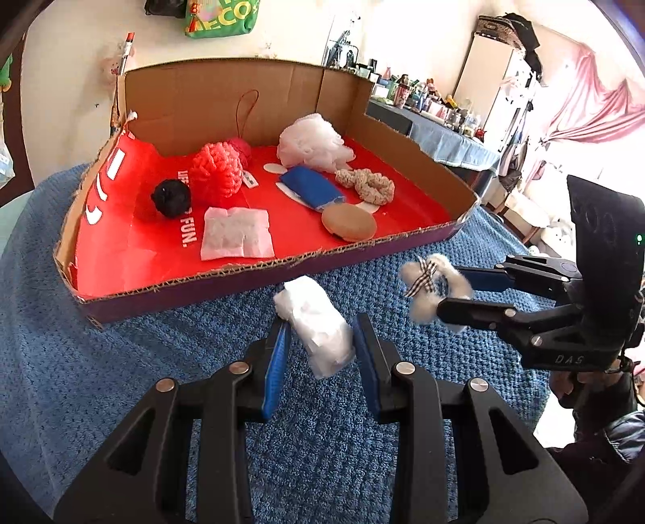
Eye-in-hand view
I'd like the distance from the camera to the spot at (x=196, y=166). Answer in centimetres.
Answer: 18.9 centimetres
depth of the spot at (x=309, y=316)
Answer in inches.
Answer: 4.4 inches
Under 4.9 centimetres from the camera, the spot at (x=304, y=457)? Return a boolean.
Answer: false
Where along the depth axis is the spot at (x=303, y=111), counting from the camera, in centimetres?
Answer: 33.6 centimetres
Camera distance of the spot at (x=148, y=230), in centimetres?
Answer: 17.4 centimetres
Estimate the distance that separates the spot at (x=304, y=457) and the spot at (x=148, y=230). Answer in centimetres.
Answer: 20.2 centimetres
